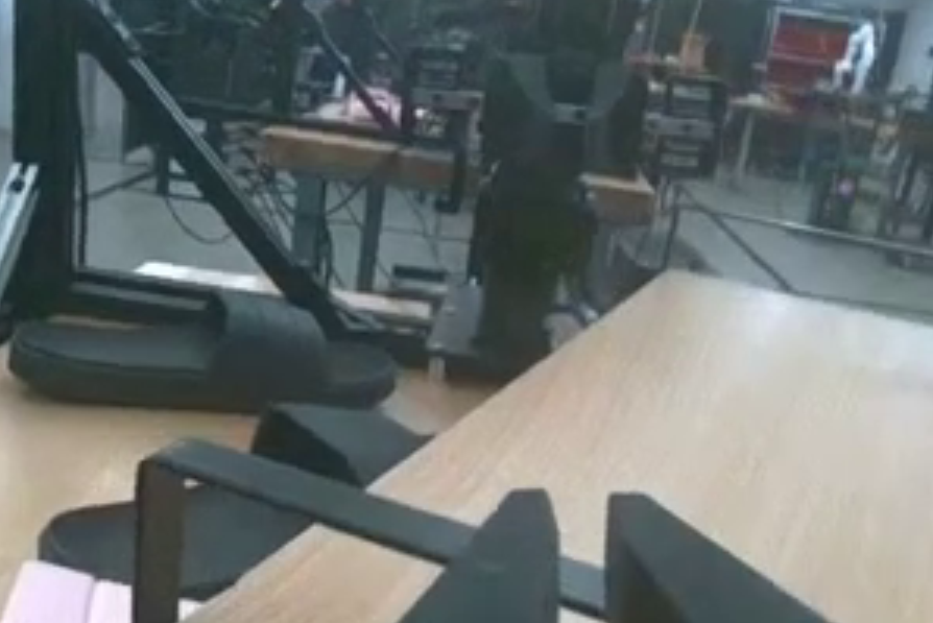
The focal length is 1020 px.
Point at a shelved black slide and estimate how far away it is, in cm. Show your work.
Position in the image: (233, 364)
Opposite edges: (10, 352), (383, 352)
Apparent size = 383 - 10 = 373 px
Real size ≈ 22.8 cm
Distance = focal length * real size / apparent size = 1020 * 22.8 / 373 = 62.3 cm
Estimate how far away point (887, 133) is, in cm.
399.7
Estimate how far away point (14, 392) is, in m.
0.619
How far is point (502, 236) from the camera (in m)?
0.733
